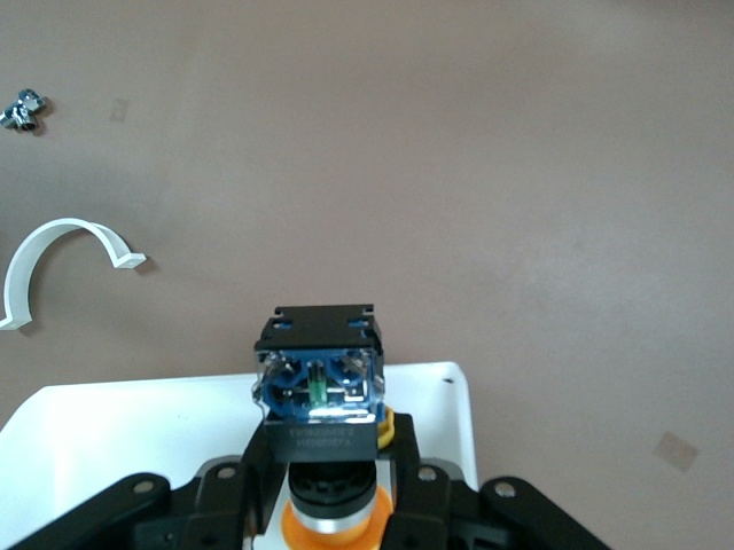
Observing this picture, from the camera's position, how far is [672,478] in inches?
15.20

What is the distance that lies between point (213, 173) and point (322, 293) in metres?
0.192

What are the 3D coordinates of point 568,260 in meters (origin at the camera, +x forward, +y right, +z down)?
(0.420, 0.189, -0.015)

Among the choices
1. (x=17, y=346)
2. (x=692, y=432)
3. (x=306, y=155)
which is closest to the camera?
(x=692, y=432)

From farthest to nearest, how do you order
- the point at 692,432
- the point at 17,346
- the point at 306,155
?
1. the point at 17,346
2. the point at 306,155
3. the point at 692,432

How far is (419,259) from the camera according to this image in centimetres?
45.0

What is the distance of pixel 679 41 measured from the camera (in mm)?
416

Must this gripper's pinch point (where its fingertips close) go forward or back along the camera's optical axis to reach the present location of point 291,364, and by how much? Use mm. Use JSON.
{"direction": "back", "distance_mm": 40}

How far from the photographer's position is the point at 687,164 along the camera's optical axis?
40.6cm

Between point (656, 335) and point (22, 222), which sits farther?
point (22, 222)

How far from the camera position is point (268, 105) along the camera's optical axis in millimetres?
501

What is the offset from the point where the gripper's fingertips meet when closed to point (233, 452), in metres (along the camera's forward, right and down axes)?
(0.090, -0.068, 0.041)

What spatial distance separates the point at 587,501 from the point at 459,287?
0.742 feet

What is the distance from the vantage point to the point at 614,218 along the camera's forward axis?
0.415 m

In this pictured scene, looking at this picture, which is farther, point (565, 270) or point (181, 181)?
point (181, 181)

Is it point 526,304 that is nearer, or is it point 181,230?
point 526,304

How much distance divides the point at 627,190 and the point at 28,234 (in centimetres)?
69.1

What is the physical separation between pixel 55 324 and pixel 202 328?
0.201 meters

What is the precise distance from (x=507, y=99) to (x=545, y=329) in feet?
0.763

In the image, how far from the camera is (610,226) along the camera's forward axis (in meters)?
0.415

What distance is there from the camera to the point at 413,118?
464 millimetres

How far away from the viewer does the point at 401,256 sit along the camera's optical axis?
0.454m

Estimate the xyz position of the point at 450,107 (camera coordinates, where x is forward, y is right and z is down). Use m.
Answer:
(0.457, 0.083, -0.175)

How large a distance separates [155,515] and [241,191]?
433 mm

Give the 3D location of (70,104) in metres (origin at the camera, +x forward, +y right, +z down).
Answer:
(0.561, -0.382, -0.220)

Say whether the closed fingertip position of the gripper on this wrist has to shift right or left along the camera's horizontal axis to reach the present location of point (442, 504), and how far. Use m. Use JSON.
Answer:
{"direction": "right", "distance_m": 0.028}

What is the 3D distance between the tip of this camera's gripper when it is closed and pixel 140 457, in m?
0.171
